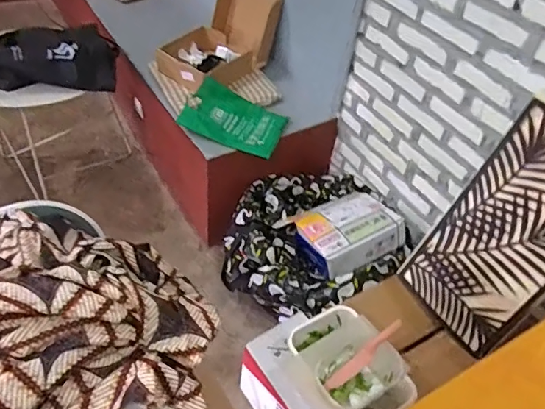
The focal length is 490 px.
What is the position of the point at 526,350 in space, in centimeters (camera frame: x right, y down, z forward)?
(38.1, 22.0, 73.9)

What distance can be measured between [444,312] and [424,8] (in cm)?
86.3

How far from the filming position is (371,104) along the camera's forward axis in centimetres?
173.7

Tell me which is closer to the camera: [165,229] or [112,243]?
[112,243]

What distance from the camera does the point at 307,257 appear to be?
5.571ft

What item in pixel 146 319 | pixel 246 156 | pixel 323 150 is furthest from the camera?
pixel 323 150

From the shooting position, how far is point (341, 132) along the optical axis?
6.296ft

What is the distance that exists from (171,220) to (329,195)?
73.1 centimetres

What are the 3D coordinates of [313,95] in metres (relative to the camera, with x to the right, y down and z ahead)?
(0.167, -0.442, 1.994)

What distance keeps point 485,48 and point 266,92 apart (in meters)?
0.906

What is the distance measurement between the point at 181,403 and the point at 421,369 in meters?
0.892

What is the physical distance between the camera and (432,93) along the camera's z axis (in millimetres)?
1477

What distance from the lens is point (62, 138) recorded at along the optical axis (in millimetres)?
2409

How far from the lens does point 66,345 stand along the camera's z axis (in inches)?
22.70

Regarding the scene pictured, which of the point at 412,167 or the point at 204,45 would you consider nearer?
the point at 412,167

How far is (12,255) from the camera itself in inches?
29.00

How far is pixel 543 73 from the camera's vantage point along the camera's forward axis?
1151 millimetres

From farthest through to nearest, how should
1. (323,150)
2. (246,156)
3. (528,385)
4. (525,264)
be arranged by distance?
(323,150) > (246,156) > (525,264) > (528,385)

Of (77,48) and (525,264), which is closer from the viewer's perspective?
(525,264)

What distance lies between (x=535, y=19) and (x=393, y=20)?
464mm

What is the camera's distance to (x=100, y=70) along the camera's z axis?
1748 mm

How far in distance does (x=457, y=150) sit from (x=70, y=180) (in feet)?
5.212

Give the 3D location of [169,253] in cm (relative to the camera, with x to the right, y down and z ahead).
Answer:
(-40.5, 19.2, 189.9)
